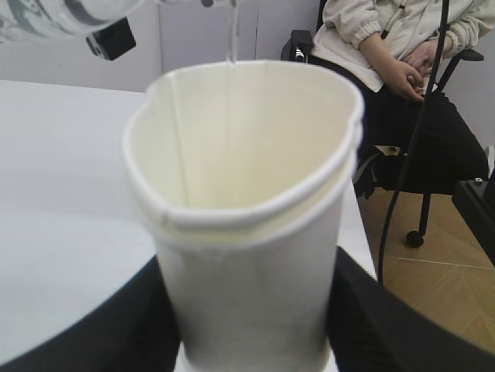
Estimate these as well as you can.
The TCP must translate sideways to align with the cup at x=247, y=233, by 0.2 centimeters left.
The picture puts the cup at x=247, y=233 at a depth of 7.2 centimeters.
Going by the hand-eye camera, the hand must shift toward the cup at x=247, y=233 up.
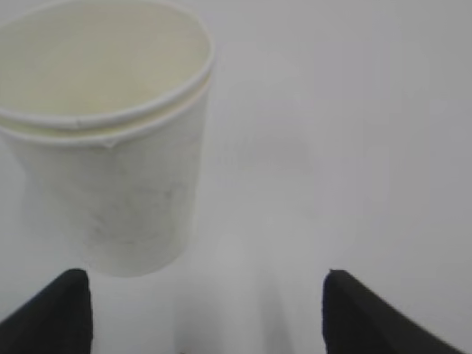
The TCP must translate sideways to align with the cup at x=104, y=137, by 2.8 centimeters left.
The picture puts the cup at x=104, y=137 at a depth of 12.0 centimeters.
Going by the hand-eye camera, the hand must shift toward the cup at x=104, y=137 up.
